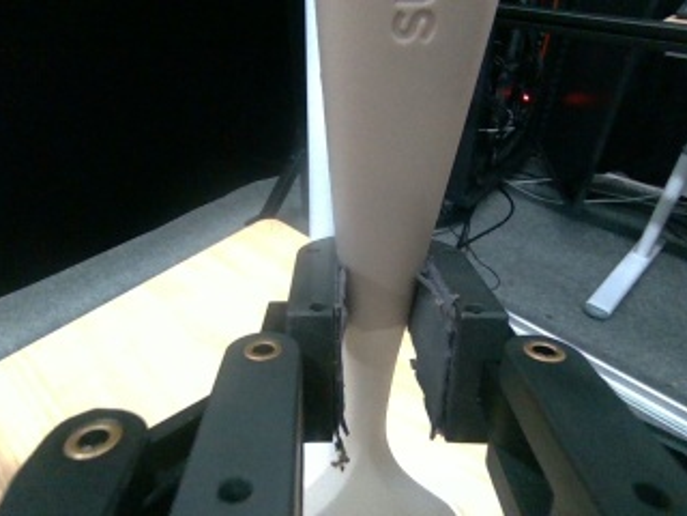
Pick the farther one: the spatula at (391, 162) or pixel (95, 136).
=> pixel (95, 136)
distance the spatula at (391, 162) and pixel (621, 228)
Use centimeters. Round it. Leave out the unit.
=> 189
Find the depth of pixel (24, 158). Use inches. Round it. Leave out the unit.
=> 45
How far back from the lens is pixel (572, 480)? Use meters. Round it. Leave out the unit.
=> 0.05
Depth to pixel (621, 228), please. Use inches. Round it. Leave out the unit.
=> 66
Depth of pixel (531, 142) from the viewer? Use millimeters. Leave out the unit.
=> 1987
